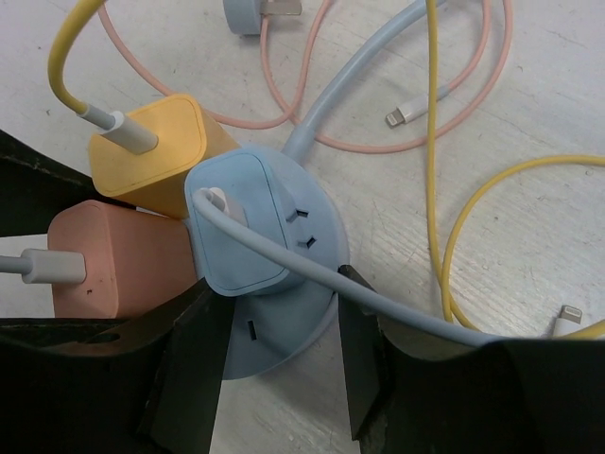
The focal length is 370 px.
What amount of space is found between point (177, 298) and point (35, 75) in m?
0.201

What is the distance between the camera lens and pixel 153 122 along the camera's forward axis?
120mm

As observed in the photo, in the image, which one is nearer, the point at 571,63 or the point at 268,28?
the point at 571,63

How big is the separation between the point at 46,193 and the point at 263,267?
0.073 metres

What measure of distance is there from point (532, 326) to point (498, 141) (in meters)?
0.075

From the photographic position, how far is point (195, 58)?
0.631 feet

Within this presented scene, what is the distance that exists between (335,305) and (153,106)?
0.099 meters

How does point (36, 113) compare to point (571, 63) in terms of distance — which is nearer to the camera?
point (571, 63)

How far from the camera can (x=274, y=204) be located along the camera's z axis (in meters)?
0.105

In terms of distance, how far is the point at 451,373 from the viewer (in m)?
0.045

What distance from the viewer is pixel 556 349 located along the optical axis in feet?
0.111

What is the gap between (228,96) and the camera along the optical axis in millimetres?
185

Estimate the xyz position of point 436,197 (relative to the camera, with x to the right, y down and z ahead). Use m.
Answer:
(0.056, -0.015, 0.155)

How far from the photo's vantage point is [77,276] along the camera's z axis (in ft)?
0.366

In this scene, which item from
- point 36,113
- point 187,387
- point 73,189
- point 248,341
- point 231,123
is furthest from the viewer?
point 36,113

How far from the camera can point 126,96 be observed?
19.9 cm

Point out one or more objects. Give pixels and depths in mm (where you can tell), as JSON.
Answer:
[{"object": "socket", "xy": [294, 326], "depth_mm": 138}, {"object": "blue plug", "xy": [242, 218]}, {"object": "pale-blue cord", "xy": [397, 317]}]

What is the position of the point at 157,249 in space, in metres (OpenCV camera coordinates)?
(-0.053, 0.006, 0.135)
